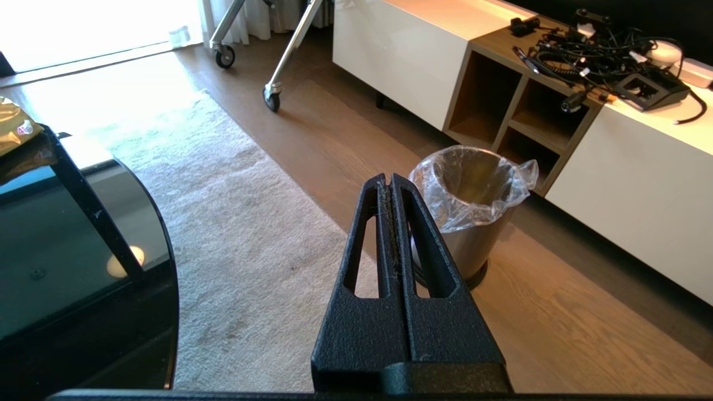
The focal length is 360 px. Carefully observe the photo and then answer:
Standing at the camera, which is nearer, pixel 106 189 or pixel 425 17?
pixel 106 189

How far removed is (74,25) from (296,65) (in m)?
0.981

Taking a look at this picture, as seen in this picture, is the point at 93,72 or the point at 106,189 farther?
the point at 93,72

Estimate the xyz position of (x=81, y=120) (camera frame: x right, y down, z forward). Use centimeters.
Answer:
(-99.7, -31.8, 130.1)

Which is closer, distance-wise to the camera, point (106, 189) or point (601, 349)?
point (106, 189)

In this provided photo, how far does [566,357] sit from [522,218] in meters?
0.420

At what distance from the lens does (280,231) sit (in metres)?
1.012

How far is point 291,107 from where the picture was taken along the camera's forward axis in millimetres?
1440

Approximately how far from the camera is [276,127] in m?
1.348

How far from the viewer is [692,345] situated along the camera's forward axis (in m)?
0.871

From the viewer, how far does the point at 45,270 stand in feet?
1.230

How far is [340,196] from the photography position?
1132 mm

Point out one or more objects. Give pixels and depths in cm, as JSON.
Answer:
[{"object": "trash bin", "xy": [473, 206], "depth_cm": 68.9}]

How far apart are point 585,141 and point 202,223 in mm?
1004

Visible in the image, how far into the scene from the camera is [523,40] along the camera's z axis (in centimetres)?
100.9

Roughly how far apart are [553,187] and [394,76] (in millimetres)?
652

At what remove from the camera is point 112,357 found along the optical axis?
0.325 metres

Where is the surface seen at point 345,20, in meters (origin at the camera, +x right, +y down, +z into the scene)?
(-0.051, -0.708, 1.370)
